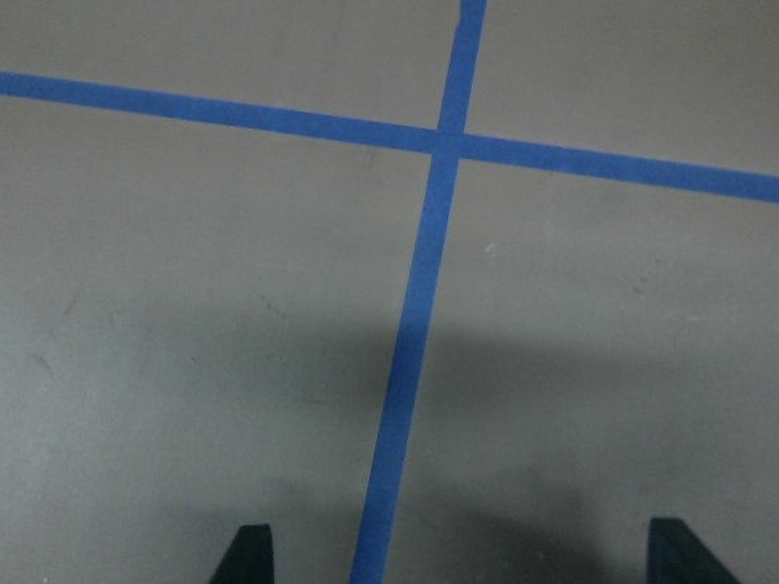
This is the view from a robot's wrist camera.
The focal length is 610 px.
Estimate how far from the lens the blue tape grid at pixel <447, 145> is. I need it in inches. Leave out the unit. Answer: 8.9
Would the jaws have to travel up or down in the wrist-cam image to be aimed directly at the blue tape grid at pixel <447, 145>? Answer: up
